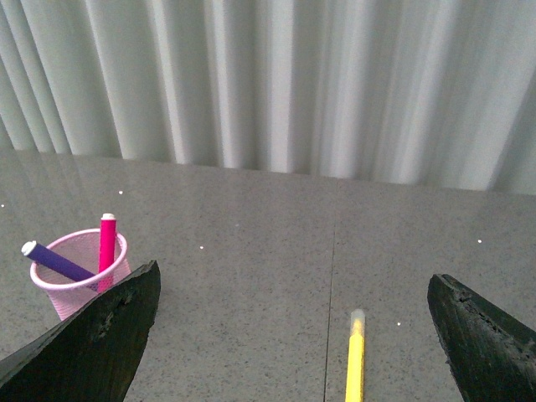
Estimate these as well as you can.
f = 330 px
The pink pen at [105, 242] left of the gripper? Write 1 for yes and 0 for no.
1

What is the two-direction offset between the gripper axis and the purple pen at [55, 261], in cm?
Left 20.8 centimetres, down 13.2 centimetres.

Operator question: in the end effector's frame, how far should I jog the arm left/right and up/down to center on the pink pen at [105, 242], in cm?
Left 17.0 centimetres, down 12.8 centimetres.

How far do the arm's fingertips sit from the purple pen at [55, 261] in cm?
Roughly 29.7 centimetres.

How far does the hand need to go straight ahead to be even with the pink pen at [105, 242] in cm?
Roughly 19.1 centimetres.

